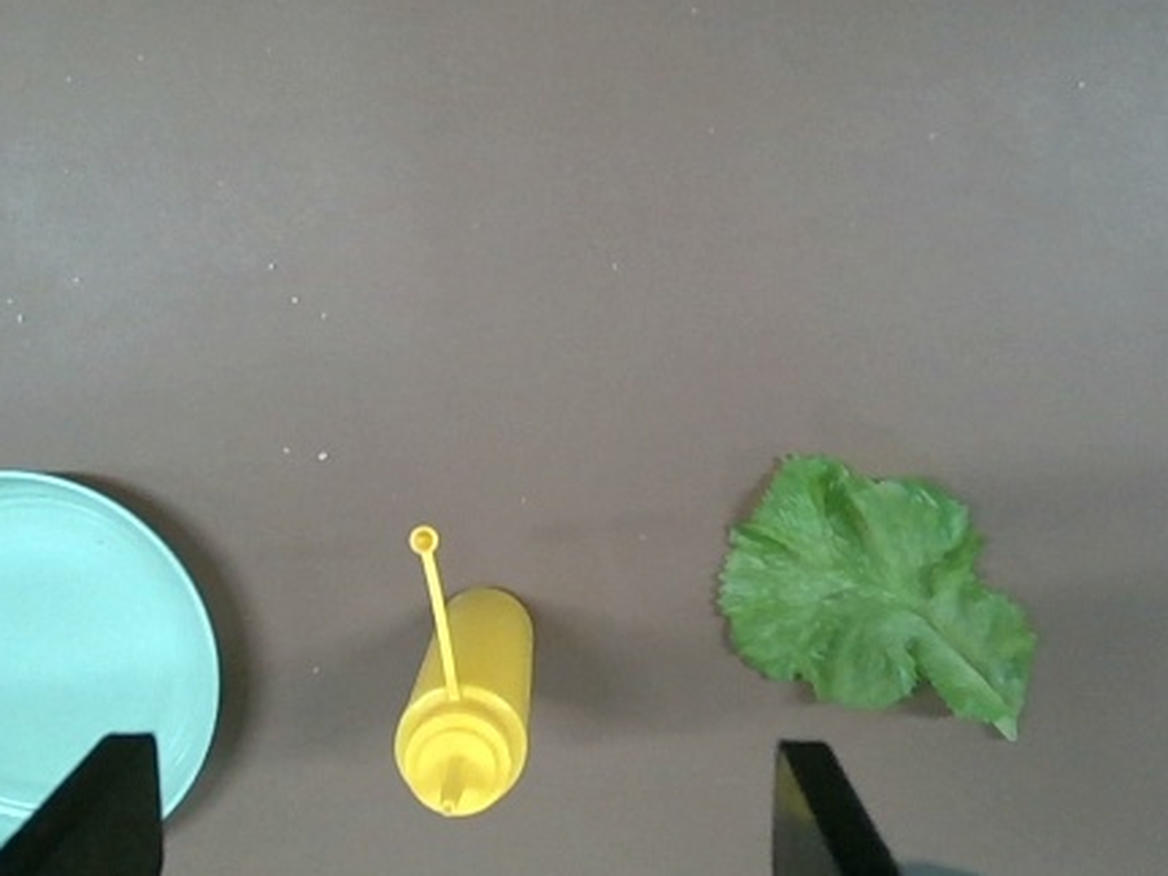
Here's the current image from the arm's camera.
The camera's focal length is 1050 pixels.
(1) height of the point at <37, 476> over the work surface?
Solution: ~26 millimetres
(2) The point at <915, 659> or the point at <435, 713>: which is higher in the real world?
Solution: the point at <435, 713>
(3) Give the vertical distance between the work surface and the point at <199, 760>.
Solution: ~24 millimetres
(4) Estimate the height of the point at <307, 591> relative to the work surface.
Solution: ~0 millimetres
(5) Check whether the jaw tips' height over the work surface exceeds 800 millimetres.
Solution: no
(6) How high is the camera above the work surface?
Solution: ~504 millimetres
